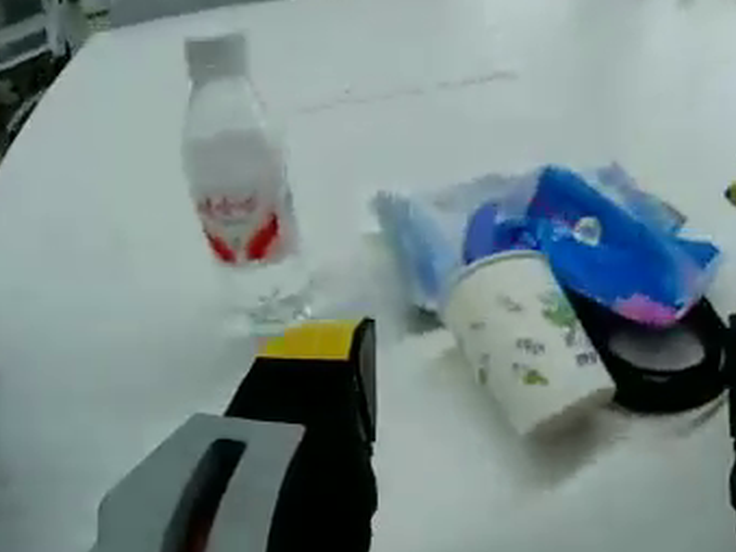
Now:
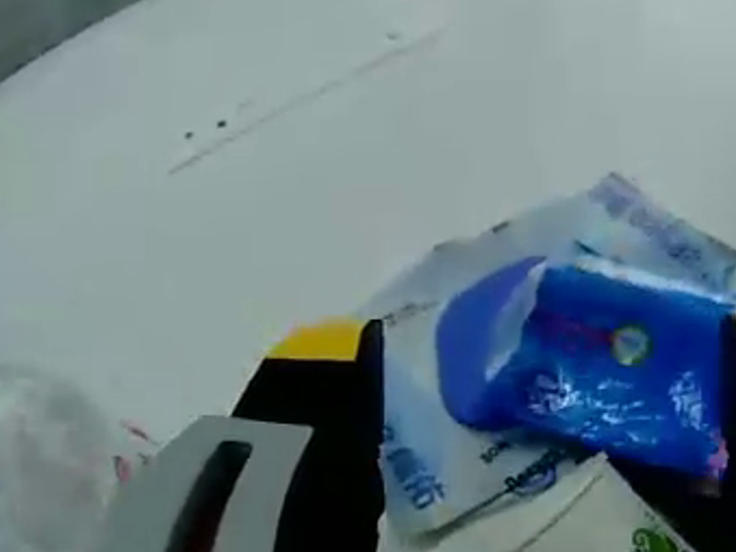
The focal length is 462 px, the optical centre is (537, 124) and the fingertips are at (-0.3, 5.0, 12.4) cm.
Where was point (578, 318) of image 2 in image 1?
[559, 205]
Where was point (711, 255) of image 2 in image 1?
[665, 215]
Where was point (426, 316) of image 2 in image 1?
[464, 208]
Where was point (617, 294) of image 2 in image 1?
[587, 196]
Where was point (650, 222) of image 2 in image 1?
[629, 191]
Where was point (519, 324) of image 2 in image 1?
[522, 208]
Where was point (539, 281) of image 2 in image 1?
[540, 176]
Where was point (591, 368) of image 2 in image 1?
[560, 236]
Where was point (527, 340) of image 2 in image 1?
[525, 214]
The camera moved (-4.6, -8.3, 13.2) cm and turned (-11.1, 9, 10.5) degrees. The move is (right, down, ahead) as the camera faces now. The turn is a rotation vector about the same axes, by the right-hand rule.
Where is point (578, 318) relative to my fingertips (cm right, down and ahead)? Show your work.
Same point in image 1: (559, 205)
Lens distortion: small
With the camera's turn undone = (559, 205) rotated by (11.1, -9, -10.5) degrees = (493, 116)
Shift in y = 116 − 318 = -202 px
Pixels from centre = 116 − 124 = -8 px
Depth = (focal length × move down − pixels from centre × move ahead) / shift = (462 × (-8.3) − (-8) × 13.2) / (-202) = (-3834.6 − (-105.6)) / (-202) = -3729 / (-202) = 18.5 cm
Right of the camera ≈ 1.7 cm
Down from the camera ≈ 8.2 cm
From the fingertips = (right, down, depth) − fingertips = (1.7, 8.2, 18.5) − (-0.3, 5.0, 12.4) = (2.0, 3.2, 6.1) cm
Between the fingers? no
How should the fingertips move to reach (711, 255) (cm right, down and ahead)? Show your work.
Same point in image 1: (665, 215)
Lens distortion: large, but it mostly cancels out here
With the camera's turn undone = (665, 215) rotated by (11.1, -9, -10.5) degrees = (594, 106)
Shift in y = 106 − 255 = -149 px
Pixels from centre = 106 − 124 = -18 px
Depth = (focal length × move down − pixels from centre × move ahead) / shift = (462 × (-8.3) − (-18) × 13.2) / (-149) = (-3834.6 − (-237.6)) / (-149) = -3597 / (-149) = 24.1 cm
Right of the camera ≈ 9.8 cm
Down from the camera ≈ 7.4 cm
From the fingertips = (right, down, depth) − fingertips = (9.8, 7.4, 24.1) − (-0.3, 5.0, 12.4) = (10.1, 2.4, 11.7) cm
Between the fingers? no
